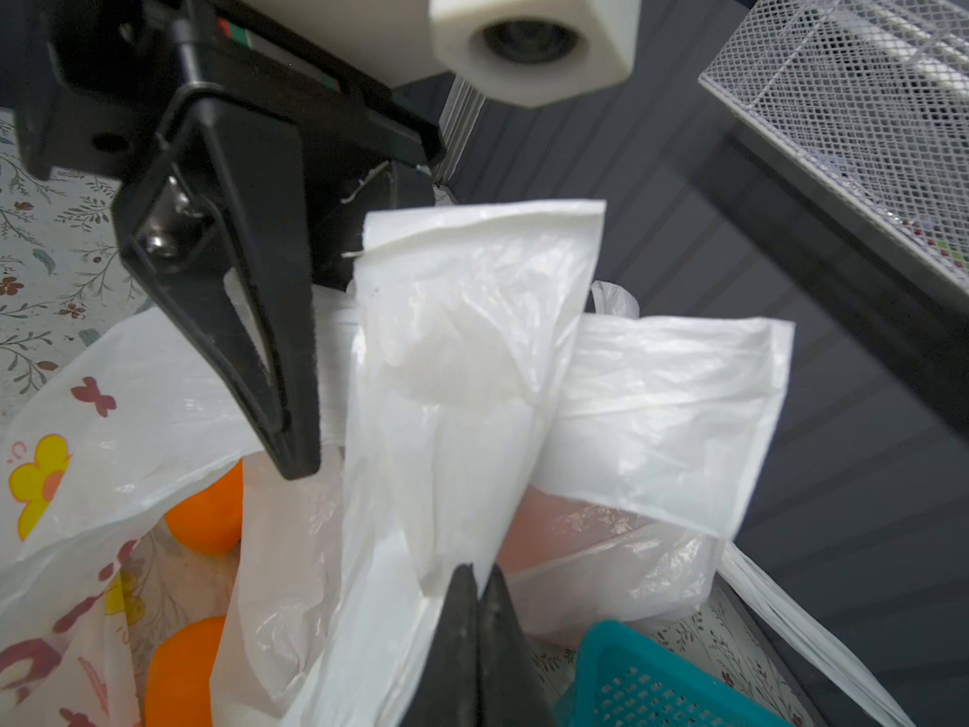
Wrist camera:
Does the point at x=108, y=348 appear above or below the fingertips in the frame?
Above.
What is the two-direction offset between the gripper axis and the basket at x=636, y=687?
Right: 10.5 centimetres / down: 23.0 centimetres.
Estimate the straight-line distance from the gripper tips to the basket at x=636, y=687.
Around 27.0 centimetres.
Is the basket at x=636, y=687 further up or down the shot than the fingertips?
Down.
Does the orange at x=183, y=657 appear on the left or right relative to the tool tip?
Left.
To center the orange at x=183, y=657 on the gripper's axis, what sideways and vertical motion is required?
Left: 15.0 centimetres / down: 12.8 centimetres.
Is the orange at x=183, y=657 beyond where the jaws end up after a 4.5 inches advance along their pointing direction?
Nope.
